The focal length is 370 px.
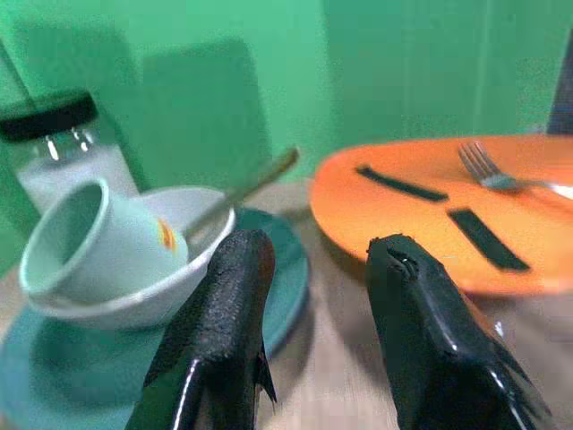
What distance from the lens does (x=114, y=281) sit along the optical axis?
0.208m

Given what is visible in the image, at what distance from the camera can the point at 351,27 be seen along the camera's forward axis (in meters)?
0.362

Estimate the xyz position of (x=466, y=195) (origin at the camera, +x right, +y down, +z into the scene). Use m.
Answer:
(0.134, -0.015, 0.277)

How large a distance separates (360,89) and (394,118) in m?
0.053

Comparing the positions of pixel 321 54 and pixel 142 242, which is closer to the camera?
pixel 142 242

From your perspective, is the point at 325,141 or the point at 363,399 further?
the point at 325,141

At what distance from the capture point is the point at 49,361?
23.7cm

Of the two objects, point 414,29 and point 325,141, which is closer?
point 414,29

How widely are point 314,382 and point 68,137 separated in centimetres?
30.6

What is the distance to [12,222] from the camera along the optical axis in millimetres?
366

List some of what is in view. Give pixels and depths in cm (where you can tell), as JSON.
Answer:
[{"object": "white bowl", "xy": [192, 224], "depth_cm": 27.8}, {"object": "pale green cup", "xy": [90, 236], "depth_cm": 19.2}, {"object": "utensil handle", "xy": [246, 189], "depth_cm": 27.9}, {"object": "teal plate", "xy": [277, 270]}]

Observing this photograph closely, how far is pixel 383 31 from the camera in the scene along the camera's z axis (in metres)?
0.363

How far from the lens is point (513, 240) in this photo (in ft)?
0.736

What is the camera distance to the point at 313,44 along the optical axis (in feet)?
1.216

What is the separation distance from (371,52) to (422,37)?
0.169 ft

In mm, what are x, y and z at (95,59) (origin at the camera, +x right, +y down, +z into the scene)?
(-201, -162, 376)

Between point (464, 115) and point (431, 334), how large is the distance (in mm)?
408

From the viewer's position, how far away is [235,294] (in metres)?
0.069
